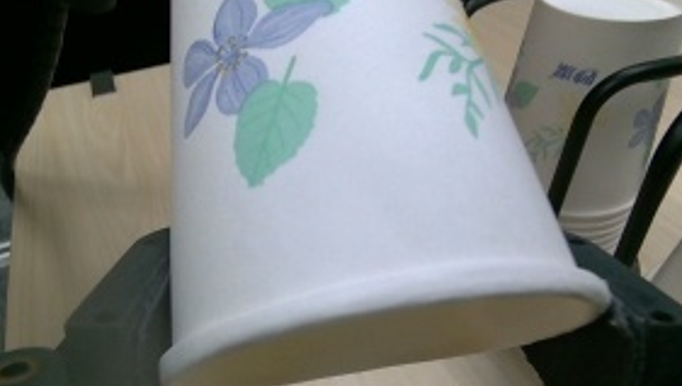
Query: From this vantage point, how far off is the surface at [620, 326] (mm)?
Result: 62
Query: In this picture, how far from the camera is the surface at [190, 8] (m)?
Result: 0.077
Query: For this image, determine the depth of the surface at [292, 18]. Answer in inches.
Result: 2.5
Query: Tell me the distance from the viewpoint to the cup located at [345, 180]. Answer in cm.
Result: 5.0
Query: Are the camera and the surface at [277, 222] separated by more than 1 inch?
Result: yes
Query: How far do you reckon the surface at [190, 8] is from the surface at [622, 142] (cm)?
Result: 18.7
